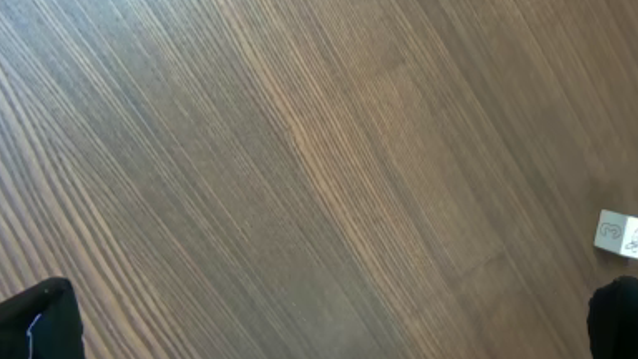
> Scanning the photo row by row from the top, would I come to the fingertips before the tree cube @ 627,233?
No.
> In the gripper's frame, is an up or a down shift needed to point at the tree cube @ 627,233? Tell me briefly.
The gripper should go down.
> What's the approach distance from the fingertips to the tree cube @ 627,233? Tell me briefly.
That'd be 25.8cm.
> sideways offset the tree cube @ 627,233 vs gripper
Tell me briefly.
Something like 21.4cm right.
